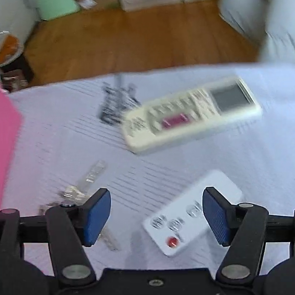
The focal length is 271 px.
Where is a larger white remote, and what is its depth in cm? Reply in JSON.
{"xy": [192, 114], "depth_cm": 27.0}
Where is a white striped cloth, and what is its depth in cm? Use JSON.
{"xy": [268, 158], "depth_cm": 23.8}
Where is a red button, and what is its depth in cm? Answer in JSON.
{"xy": [172, 242], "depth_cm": 20.8}
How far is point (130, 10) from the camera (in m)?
1.918
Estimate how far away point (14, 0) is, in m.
1.844
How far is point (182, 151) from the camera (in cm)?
26.1
